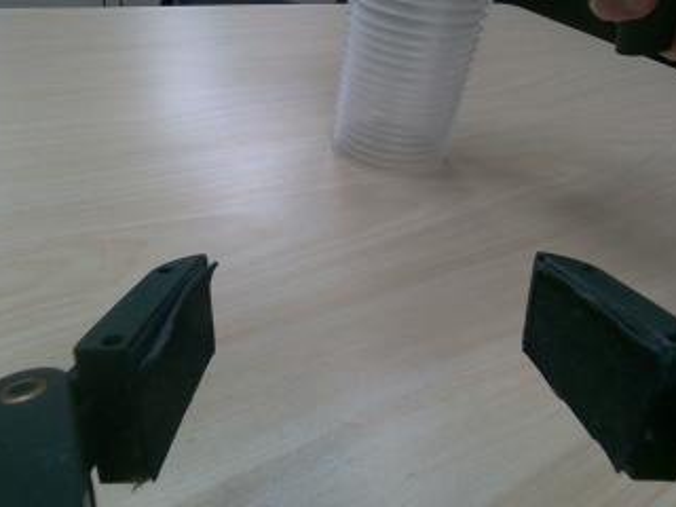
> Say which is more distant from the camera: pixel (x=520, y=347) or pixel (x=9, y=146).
pixel (x=9, y=146)
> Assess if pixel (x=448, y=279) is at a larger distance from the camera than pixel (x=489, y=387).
Yes.
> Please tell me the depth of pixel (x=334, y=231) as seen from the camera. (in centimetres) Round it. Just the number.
22
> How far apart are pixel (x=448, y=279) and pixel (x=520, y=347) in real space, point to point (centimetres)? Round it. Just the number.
4
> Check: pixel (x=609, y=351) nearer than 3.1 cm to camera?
No.
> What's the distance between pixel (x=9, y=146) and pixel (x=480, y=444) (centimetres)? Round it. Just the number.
26
